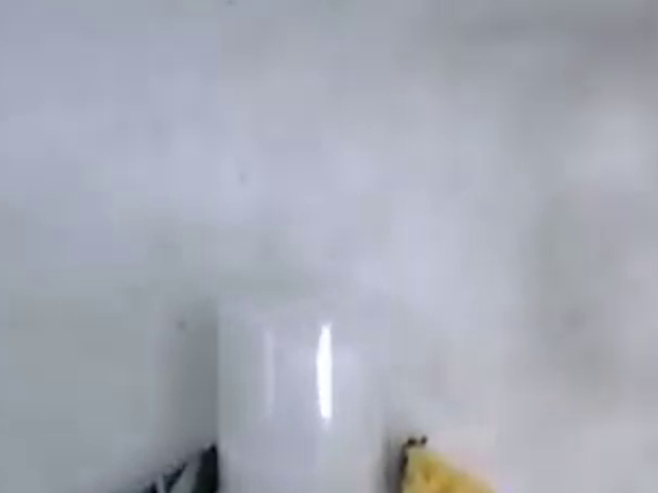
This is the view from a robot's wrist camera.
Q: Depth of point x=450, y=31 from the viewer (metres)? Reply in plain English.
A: Estimated at 0.120 meters.
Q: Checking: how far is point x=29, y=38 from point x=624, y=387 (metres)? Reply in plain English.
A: 0.087 meters or so.
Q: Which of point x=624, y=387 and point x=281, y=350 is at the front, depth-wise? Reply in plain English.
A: Point x=281, y=350, it seems.
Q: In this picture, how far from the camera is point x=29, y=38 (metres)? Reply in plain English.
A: Approximately 0.120 meters.
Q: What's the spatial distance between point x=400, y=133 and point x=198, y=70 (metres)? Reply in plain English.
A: Somewhere around 0.026 meters.
